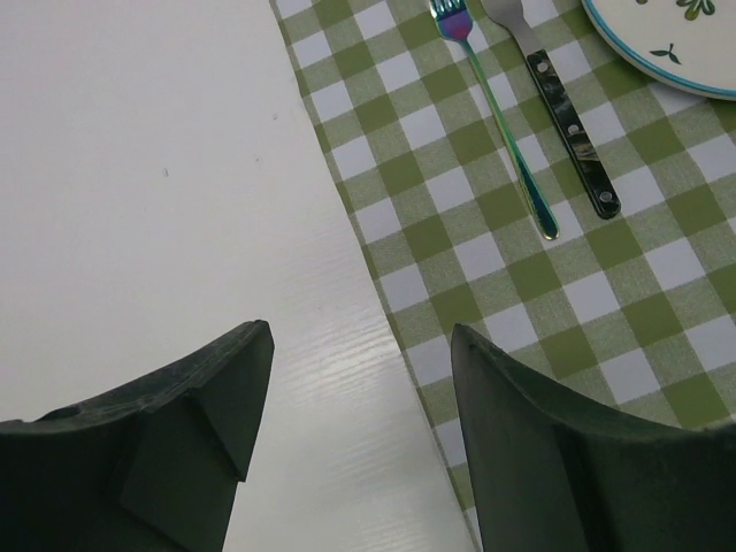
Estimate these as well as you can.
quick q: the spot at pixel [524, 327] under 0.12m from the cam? no
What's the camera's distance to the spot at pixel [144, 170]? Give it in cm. roughly 33.6cm
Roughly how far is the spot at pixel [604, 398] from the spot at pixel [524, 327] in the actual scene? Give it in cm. roughly 5.7cm
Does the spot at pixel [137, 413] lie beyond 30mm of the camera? yes
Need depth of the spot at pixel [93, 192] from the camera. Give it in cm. roughly 34.1cm
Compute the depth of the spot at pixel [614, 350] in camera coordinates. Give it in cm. roughly 25.3cm
